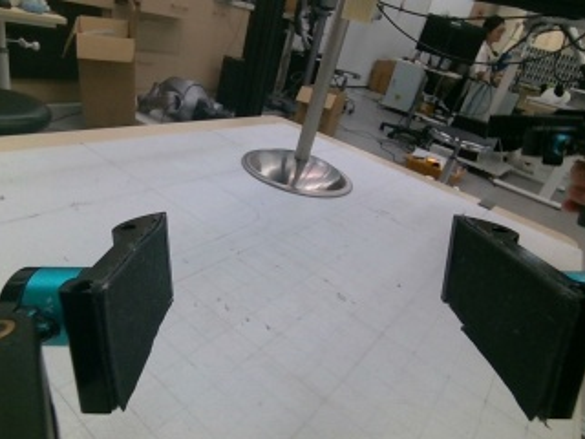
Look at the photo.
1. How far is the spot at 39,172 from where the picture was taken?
358 mm.
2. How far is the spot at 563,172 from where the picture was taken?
3264 mm.
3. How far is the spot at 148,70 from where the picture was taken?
2861 mm.
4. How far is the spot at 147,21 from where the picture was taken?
2686 mm.
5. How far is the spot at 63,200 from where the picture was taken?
327 mm.
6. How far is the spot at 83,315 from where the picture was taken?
65 mm.
